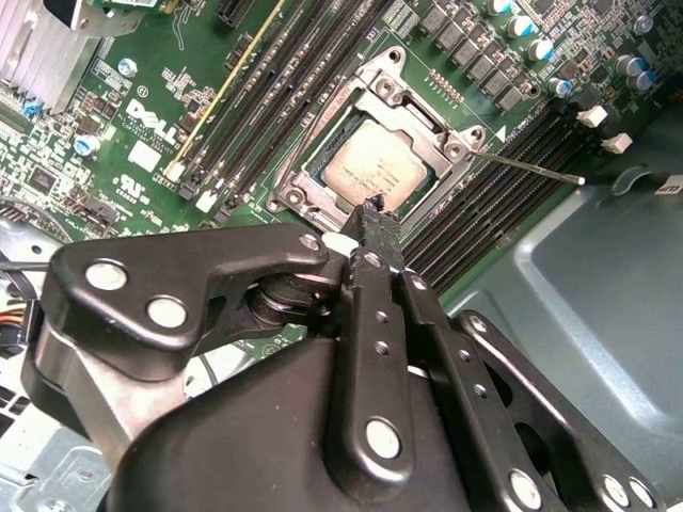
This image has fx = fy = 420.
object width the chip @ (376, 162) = 4.2 cm.
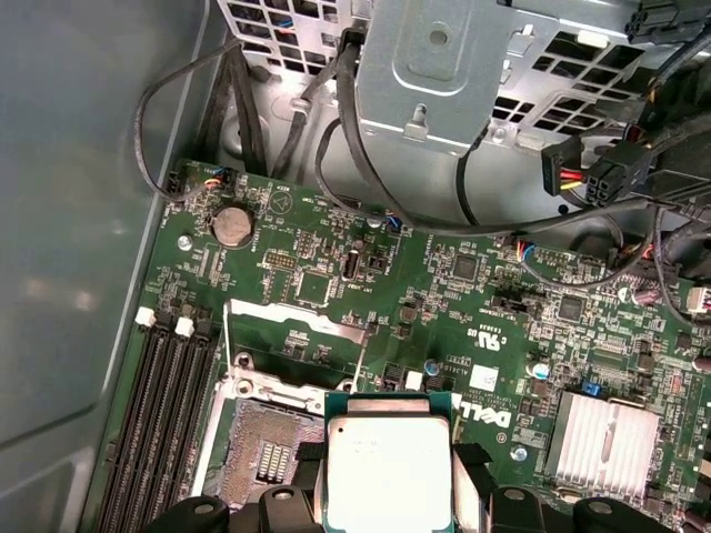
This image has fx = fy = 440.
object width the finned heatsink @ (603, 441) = 4.6 cm.
